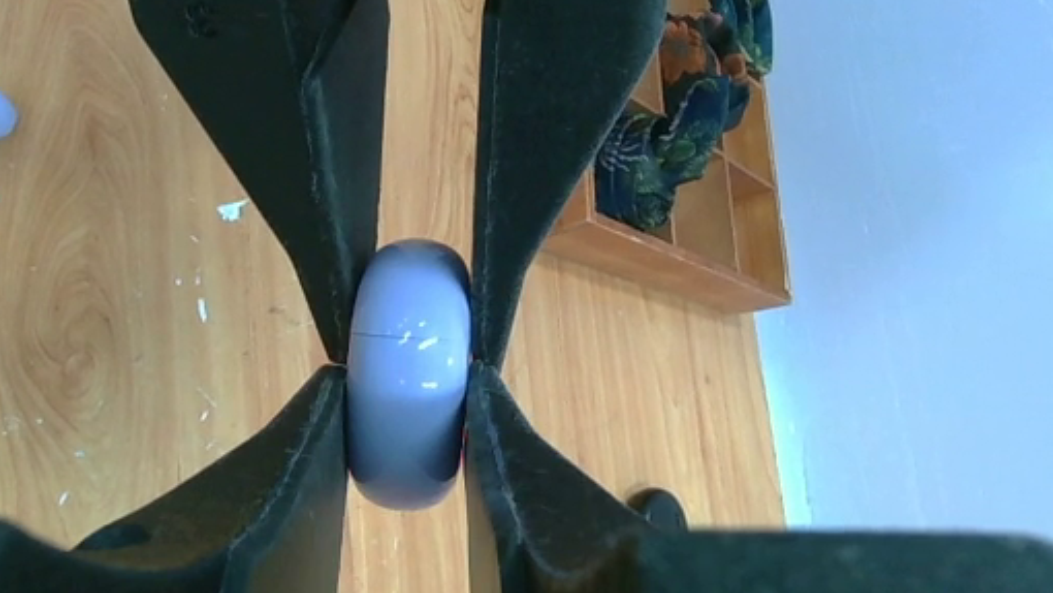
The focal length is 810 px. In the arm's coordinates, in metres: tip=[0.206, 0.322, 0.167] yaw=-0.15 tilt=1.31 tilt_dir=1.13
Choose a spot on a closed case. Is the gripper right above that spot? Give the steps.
Closed case: pixel (407, 379)
Going straight down, the gripper lands at: (62, 446)
Gap right in the image ≈ -0.017 m, after correcting for the viewing angle (in raw pixels, the point is right of the landing spot)
Gap up in the image ≈ -0.004 m
Image right, in the arm's axes = (cos(yaw), sin(yaw)) = (cos(-0.15), sin(-0.15)) = (0.989, -0.149)
Image up, in the arm's axes = (-sin(yaw), cos(yaw)) = (0.149, 0.989)
Move = gap right × image right + gap up × image up = -0.017 × (0.989, -0.149) + (-0.004) × (0.149, 0.989) = (-0.017, -0.001) m
New position = tip + move = (0.206, 0.322) + (-0.017, -0.001) = (0.189, 0.321) m
Length of the move = √((-0.017)² + (-0.001)²) = 0.017 m
Lined up (within 0.02 m)? 0.017 < 0.02, so yes
